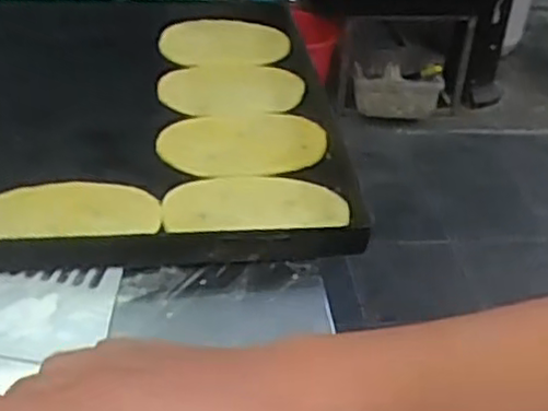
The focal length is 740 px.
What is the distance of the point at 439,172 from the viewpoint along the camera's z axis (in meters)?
1.858

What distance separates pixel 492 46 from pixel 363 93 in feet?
1.188

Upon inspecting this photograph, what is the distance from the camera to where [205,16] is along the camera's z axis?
762 mm

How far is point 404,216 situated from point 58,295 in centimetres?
131.5

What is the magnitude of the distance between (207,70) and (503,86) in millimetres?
1390

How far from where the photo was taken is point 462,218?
1.770 meters

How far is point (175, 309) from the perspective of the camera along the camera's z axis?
50.2 cm

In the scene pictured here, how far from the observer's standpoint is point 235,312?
0.507m

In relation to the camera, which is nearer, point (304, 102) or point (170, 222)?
point (170, 222)

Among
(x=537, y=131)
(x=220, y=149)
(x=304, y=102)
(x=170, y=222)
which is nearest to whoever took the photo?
(x=170, y=222)

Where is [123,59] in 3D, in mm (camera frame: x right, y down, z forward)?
(-147, -142, 725)

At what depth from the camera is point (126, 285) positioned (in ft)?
1.670

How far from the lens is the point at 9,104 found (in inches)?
25.36

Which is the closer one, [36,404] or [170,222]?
[36,404]

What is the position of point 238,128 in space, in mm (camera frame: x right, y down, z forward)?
(-31, -68, 655)

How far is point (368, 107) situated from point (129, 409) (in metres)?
1.642

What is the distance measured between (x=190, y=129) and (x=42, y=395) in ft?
1.136

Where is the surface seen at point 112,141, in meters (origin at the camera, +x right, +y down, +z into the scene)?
(-0.141, -0.056, 0.648)

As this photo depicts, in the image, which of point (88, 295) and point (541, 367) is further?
point (88, 295)

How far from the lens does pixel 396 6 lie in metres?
1.678

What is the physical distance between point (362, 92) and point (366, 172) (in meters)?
0.207

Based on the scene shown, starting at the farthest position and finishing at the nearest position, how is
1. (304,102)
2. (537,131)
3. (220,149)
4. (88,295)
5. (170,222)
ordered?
(537,131)
(304,102)
(220,149)
(170,222)
(88,295)

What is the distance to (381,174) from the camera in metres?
1.807
